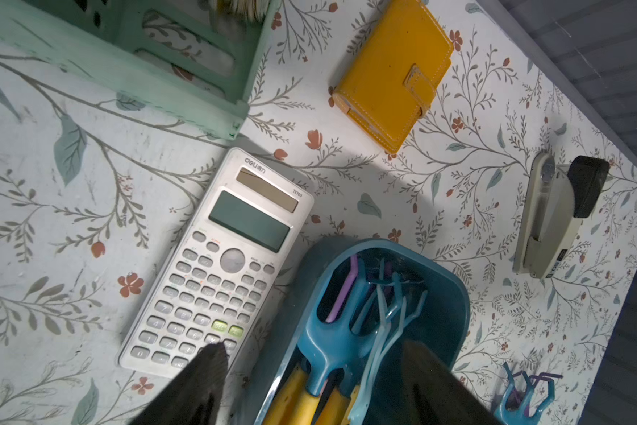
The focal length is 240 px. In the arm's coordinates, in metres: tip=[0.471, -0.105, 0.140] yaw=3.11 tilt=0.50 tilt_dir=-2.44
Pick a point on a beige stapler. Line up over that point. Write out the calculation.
Beige stapler: pixel (563, 192)
Going straight down, the gripper lands at: (259, 267)
Gap right in the image ≈ 0.358 m
Gap up in the image ≈ 0.049 m
Image right, in the arm's axes = (cos(yaw), sin(yaw)) = (cos(3.11), sin(3.11)) = (-1.000, 0.032)
Image up, in the arm's axes = (-sin(yaw), cos(yaw)) = (-0.032, -1.000)
Move = gap right · image right + gap up · image up = 0.358 · (-1.000, 0.032) + 0.049 · (-0.032, -1.000) = (-0.360, -0.038) m
Goal = tip + move = (0.471, -0.105) + (-0.360, -0.038) = (0.111, -0.143) m
Distance to move = √((-0.360)² + (-0.038)²) = 0.362 m
Already lined up (within 0.02 m)? 0.362 ≥ 0.02, so no
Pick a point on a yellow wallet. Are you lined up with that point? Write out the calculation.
Yellow wallet: pixel (384, 91)
Going straight down, the gripper lands at: (259, 267)
Gap right in the image ≈ 0.106 m
Gap up in the image ≈ 0.131 m
Image right, in the arm's axes = (cos(yaw), sin(yaw)) = (cos(3.11), sin(3.11)) = (-1.000, 0.032)
Image up, in the arm's axes = (-sin(yaw), cos(yaw)) = (-0.032, -1.000)
Move = gap right · image right + gap up · image up = 0.106 · (-1.000, 0.032) + 0.131 · (-0.032, -1.000) = (-0.110, -0.128) m
Goal = tip + move = (0.471, -0.105) + (-0.110, -0.128) = (0.361, -0.233) m
Distance to move = √((-0.110)² + (-0.128)²) = 0.169 m
Lined up (within 0.02 m)? 0.169 ≥ 0.02, so no
